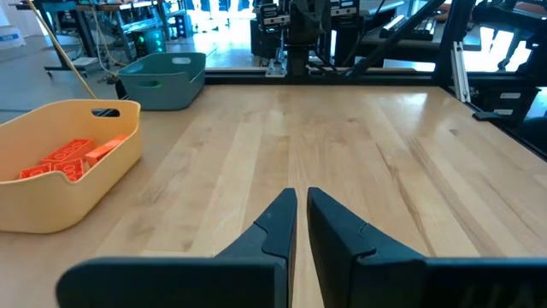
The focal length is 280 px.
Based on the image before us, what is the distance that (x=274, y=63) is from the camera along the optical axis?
807mm

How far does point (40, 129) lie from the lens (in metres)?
0.38

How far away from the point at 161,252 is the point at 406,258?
25.8 cm

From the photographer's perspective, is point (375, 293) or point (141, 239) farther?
point (141, 239)

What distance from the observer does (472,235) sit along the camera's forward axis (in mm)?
278

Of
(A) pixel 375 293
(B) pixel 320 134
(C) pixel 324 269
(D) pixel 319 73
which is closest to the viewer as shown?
(A) pixel 375 293

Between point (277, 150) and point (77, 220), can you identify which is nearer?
point (77, 220)

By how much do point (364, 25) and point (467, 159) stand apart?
0.69 meters

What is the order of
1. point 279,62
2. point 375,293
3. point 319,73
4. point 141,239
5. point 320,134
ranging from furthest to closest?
point 279,62
point 319,73
point 320,134
point 141,239
point 375,293

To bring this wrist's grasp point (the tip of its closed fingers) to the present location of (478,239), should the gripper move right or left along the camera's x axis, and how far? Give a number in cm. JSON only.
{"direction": "right", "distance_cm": 19.2}

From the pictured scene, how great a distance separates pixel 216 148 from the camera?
0.44 meters

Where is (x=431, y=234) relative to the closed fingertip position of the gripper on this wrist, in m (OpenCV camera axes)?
(0.148, 0.061, 0.170)

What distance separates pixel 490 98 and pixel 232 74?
665mm

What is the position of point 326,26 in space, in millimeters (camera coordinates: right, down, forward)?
(93, -241, 512)

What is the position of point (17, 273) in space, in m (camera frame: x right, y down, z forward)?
(-0.229, 0.104, 0.243)

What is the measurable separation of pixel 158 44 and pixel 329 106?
4728mm

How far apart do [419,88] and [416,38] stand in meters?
0.25

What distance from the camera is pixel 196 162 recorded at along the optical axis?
1.326 feet

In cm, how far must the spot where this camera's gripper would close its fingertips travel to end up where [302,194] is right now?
23.2

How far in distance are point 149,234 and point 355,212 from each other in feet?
0.73

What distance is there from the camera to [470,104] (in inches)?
22.87

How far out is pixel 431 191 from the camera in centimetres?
34.0

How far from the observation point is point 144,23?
4598mm

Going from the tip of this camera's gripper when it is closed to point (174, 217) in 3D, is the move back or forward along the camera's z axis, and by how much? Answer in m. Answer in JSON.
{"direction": "forward", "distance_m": 0.195}

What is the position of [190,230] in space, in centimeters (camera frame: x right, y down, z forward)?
(-9.0, 7.7, 28.8)

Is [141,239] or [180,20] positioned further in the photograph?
[180,20]

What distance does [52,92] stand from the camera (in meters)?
3.18
